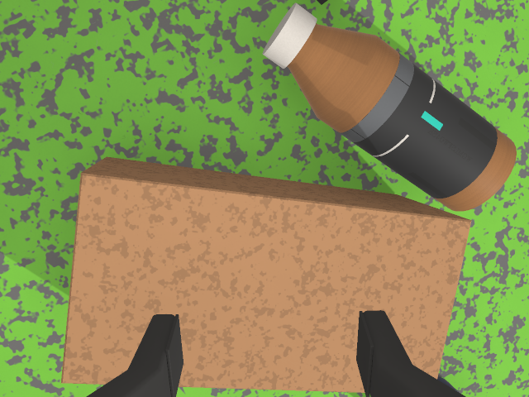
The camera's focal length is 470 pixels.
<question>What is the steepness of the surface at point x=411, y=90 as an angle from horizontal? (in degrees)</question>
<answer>16 deg</answer>
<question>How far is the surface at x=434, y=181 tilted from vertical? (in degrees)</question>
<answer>35 deg</answer>
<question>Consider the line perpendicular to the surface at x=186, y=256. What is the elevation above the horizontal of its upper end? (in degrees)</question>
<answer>90 deg</answer>
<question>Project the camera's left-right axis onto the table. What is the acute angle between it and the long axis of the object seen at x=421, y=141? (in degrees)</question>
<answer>33 deg</answer>
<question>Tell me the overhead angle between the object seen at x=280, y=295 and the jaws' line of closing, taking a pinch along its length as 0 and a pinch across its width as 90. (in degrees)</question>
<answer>10 deg</answer>
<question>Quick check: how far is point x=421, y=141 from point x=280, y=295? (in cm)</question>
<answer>10.7 cm</answer>
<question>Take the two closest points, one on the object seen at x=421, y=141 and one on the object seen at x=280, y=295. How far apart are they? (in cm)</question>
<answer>0.7 cm</answer>
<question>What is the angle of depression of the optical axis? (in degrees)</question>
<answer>75 deg</answer>
